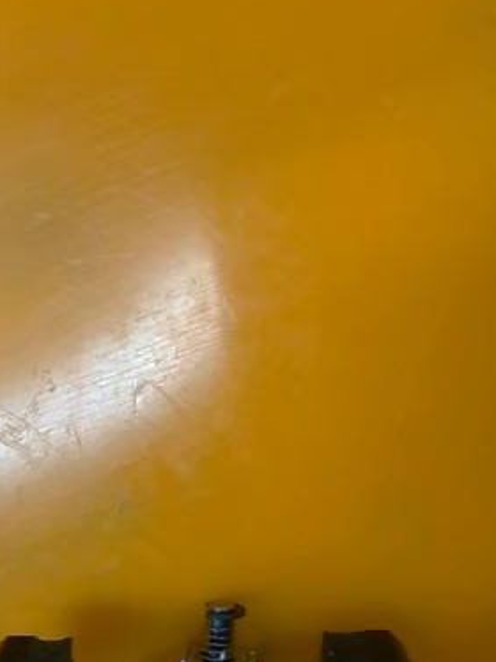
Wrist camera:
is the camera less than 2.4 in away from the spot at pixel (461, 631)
no
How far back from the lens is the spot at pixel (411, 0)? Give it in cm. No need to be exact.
10
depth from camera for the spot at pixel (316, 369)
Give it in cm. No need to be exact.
10
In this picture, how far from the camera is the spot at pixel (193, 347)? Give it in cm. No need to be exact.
11
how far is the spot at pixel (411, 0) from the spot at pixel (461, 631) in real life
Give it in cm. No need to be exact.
9
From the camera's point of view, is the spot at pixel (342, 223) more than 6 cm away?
yes
